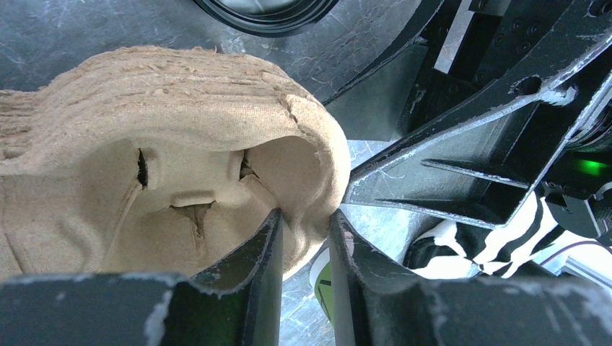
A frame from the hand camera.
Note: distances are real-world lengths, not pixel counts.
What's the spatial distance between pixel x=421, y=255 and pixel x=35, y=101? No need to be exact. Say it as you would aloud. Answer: Thirty-five centimetres.
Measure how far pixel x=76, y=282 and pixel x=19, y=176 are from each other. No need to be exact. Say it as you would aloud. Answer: Eight centimetres.
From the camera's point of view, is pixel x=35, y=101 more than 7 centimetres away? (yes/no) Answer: Yes.
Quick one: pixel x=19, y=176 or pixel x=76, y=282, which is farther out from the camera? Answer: Pixel x=19, y=176.
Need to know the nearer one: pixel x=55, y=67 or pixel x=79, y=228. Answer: Pixel x=79, y=228.
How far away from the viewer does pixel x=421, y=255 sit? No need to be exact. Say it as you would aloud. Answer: Thirty-six centimetres.
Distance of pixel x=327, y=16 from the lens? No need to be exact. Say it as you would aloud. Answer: Nineteen centimetres.
